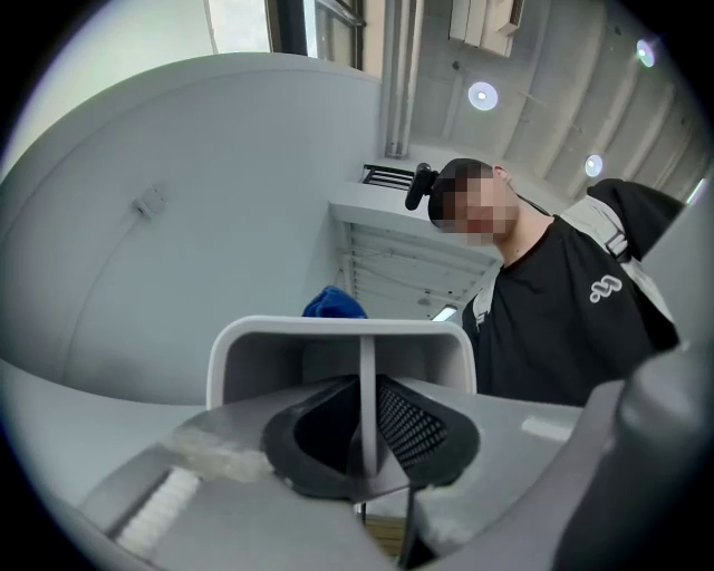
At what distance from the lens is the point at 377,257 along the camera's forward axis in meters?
2.103

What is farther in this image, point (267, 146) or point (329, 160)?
point (329, 160)

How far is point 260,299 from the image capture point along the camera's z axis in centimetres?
86.8

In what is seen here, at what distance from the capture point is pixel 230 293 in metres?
0.652

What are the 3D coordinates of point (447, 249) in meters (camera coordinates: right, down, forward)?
(0.937, -0.448, 1.706)

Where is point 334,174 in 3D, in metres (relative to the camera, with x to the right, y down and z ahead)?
(-0.242, -0.993, 1.272)

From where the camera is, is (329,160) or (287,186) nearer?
(287,186)

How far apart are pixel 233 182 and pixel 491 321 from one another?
3.016 feet

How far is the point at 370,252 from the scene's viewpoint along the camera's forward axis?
2.074 metres

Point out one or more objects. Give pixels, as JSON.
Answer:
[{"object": "box", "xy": [334, 346]}, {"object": "cloth", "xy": [331, 302]}]

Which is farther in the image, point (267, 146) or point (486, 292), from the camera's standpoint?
point (267, 146)

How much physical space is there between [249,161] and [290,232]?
0.490 metres

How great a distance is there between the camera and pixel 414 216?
1.307m

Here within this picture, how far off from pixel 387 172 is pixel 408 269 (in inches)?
51.97

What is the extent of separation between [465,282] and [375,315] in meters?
1.928

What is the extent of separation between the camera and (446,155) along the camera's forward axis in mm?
2180

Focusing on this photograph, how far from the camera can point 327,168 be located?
1.138 meters

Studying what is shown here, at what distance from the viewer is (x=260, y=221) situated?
0.718m
